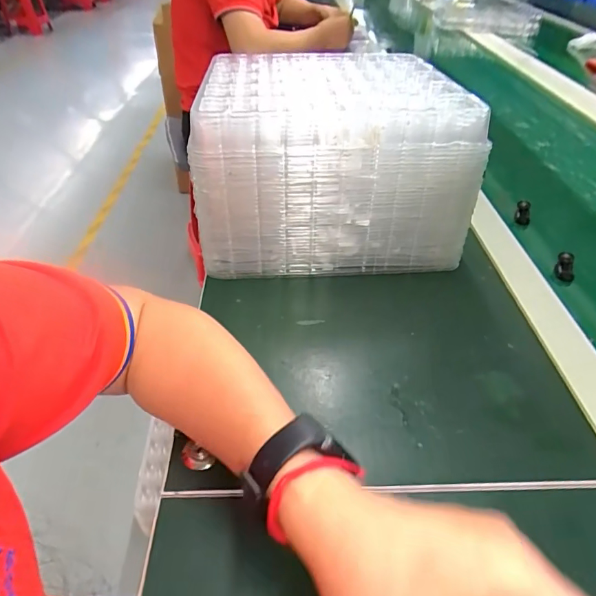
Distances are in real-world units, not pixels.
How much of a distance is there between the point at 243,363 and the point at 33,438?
12.4cm

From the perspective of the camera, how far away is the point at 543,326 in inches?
15.90

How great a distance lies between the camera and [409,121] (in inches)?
14.50

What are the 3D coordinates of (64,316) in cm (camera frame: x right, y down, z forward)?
(-12.7, 1.0, 24.2)

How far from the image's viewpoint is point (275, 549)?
0.852 ft

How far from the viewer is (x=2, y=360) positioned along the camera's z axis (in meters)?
0.21

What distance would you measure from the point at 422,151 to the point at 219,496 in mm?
314

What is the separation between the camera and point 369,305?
0.47 metres

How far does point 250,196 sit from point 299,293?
0.376 feet

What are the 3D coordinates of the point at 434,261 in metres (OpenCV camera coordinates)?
(0.139, -0.037, 0.454)

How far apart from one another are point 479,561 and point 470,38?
1.62 m

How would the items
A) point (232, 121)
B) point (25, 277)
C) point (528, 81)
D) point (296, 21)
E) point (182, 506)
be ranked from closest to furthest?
1. point (25, 277)
2. point (182, 506)
3. point (232, 121)
4. point (528, 81)
5. point (296, 21)

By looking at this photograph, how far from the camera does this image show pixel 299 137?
367 mm

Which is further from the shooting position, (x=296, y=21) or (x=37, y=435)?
(x=296, y=21)

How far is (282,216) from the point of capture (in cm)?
41.0

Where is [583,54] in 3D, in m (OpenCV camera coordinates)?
(0.839, -0.718, 1.311)

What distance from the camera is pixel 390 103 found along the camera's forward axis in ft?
1.25

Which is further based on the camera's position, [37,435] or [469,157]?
[469,157]

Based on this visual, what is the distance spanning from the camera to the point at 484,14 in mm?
1543

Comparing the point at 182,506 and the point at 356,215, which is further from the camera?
the point at 356,215

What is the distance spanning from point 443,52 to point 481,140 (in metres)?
1.25

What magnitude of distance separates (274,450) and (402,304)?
29.1 cm

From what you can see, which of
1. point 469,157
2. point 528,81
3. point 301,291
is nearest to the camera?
point 469,157
